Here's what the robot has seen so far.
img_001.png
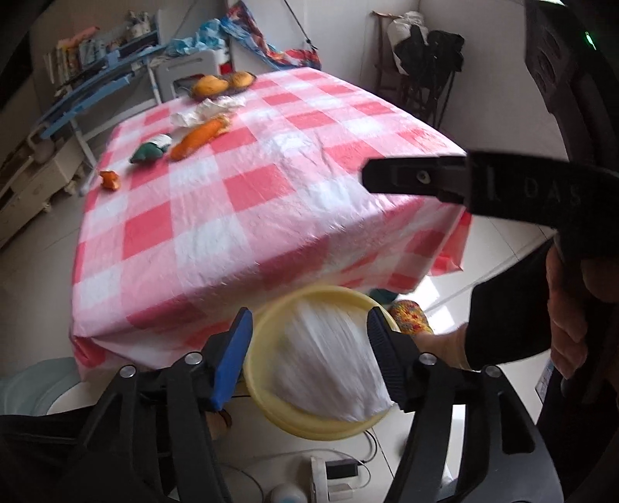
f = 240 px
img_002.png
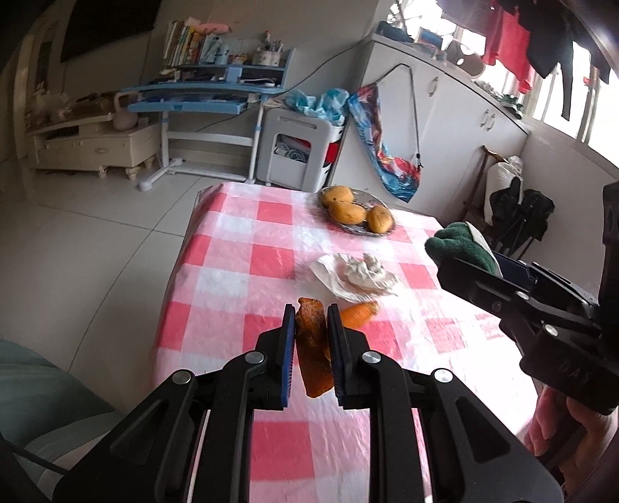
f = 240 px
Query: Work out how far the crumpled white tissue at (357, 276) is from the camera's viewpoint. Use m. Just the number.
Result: 0.271
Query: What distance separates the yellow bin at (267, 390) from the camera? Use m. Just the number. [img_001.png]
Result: 0.269
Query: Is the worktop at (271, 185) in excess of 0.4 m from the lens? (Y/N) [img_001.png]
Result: N
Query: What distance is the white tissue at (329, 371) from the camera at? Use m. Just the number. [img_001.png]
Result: 0.284
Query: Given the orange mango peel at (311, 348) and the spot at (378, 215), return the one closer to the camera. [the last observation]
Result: orange mango peel at (311, 348)
